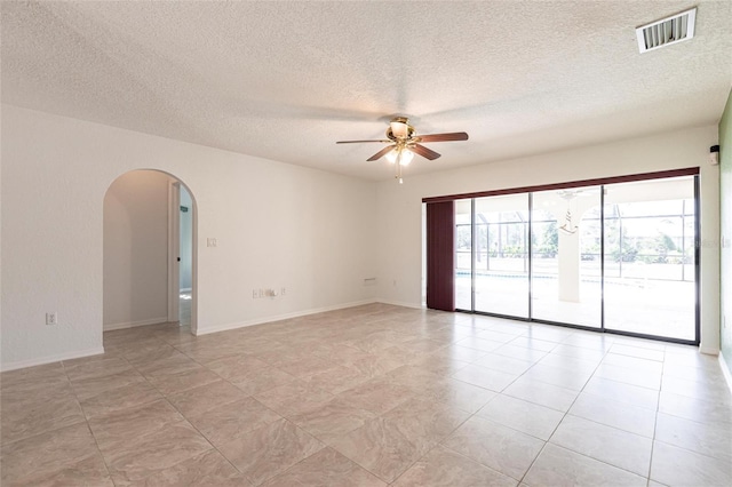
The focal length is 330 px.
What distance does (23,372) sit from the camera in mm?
3334

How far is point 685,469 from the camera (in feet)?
6.21

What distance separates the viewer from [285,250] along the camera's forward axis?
586 centimetres

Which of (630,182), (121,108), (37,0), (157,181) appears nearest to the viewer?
(37,0)

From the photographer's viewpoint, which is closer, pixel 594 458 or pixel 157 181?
pixel 594 458

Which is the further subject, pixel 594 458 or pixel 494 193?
pixel 494 193

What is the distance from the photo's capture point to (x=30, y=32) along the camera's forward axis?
7.33 ft

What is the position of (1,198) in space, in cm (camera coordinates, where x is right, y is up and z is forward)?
(-375, 47, 336)

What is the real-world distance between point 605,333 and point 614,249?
2022 mm

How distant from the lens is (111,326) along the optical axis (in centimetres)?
507

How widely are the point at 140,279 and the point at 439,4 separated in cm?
574

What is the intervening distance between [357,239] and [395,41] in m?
5.08

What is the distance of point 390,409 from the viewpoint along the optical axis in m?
2.60

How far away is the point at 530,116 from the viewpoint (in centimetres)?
366

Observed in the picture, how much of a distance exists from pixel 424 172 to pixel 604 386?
4.62 metres

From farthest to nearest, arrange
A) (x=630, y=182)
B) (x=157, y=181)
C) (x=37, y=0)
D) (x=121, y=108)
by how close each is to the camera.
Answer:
(x=157, y=181) > (x=630, y=182) > (x=121, y=108) > (x=37, y=0)

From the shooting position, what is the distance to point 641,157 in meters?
4.42

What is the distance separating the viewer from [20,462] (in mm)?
1950

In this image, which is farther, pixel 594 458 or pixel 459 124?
pixel 459 124

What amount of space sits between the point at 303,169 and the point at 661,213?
6.19 m

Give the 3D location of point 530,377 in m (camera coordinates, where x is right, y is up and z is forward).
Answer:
(1.61, -1.32, 3.20)

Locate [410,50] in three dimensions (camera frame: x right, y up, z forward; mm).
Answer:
(328, 1434, 2430)

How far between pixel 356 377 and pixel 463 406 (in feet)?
3.51
